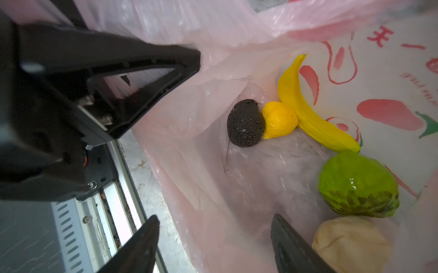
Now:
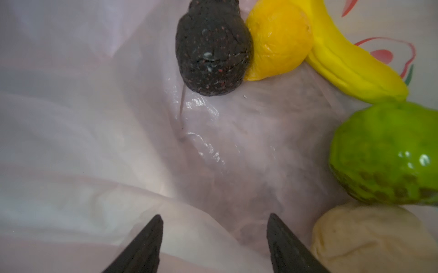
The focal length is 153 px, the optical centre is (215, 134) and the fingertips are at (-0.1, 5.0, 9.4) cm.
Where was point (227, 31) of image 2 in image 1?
[252, 120]
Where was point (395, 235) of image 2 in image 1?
[355, 230]
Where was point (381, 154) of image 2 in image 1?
[337, 180]
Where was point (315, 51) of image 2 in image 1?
[302, 123]
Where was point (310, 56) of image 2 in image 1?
[300, 125]
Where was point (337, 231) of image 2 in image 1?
[323, 232]
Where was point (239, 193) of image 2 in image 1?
[260, 206]
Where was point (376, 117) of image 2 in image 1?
[336, 160]
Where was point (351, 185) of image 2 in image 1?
[329, 201]
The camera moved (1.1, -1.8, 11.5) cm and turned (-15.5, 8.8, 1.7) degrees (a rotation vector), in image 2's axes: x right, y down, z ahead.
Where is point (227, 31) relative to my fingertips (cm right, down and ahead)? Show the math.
Same point in image 1: (252, 120)
Lens distortion: small, but non-square pixels can throw off triangulation
Estimated depth ≈ 9.6 cm
Right of the camera ≈ 0.7 cm
Down from the camera ≈ -6.1 cm
Offset = (right, down, depth) − fingertips = (0.7, -6.1, 9.6) − (-0.1, 5.0, 9.4) = (0.8, -11.1, 0.2) cm
Between the fingers? no
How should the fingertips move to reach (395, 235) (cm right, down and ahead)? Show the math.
Same point in image 1: (355, 230)
Lens distortion: small
Without the rotation = (355, 230) rotated by (15.5, -8.8, -1.7) degrees = (307, 170)
Shift in x = 307 − 395 = -88 px
Pixels from centre = 307 − 215 = 92 px
Depth = (focal length × move right − pixels from centre × move ahead) ÷ shift = (153 × 1.1 − 92 × 11.5) ÷ (-88) = (168.3 − 1058) ÷ (-88) = -889.7 ÷ (-88) = 10.1 cm
Right of the camera ≈ 11.9 cm
Down from the camera ≈ 6.2 cm
Offset = (right, down, depth) − fingertips = (11.9, 6.2, 10.1) − (-0.1, 5.0, 9.4) = (12.0, 1.2, 0.7) cm
Between the fingers? no
